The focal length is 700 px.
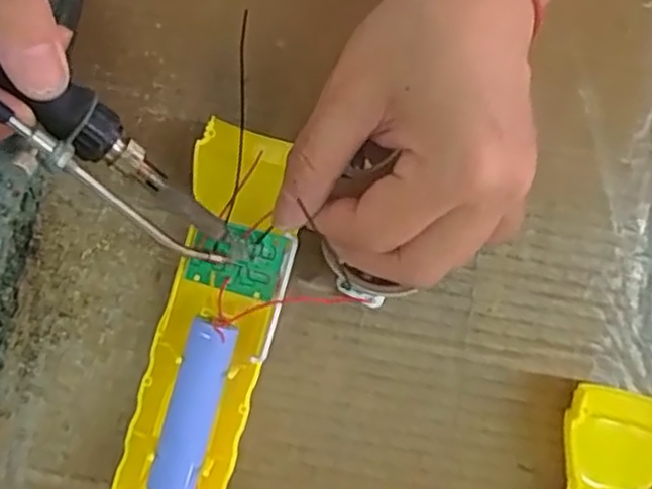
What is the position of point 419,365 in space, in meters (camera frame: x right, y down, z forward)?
(0.035, 0.046, 0.307)

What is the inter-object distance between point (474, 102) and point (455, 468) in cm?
15.7

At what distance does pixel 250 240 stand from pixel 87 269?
2.82 inches

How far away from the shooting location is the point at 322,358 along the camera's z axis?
0.987 ft

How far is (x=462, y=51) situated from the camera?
22.3 centimetres

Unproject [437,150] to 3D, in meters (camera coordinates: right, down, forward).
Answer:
(0.033, -0.030, 0.221)

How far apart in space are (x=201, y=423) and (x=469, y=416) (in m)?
0.111

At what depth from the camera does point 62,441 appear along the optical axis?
0.916 feet

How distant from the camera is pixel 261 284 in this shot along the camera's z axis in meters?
0.271

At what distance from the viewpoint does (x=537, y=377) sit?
31.7cm

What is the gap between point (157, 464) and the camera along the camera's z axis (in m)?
0.264

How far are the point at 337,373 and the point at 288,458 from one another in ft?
0.124

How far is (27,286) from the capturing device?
27.8 centimetres

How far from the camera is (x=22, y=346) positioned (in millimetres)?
277

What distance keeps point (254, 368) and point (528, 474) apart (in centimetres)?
11.9

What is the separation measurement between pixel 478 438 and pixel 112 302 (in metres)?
0.156

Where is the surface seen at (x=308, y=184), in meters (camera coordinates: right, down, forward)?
(-0.008, -0.022, 0.246)

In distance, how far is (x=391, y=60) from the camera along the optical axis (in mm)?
228
